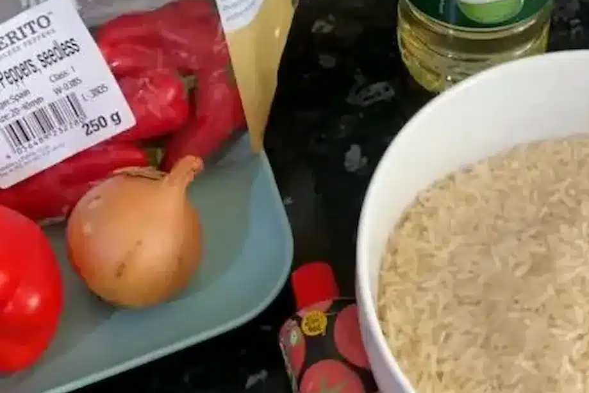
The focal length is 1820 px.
**Question:** Judging by the image, how wide do you think the brown onion is?
1: 3 centimeters 2: 6 centimeters 3: 1 centimeter
**Answer:** 2

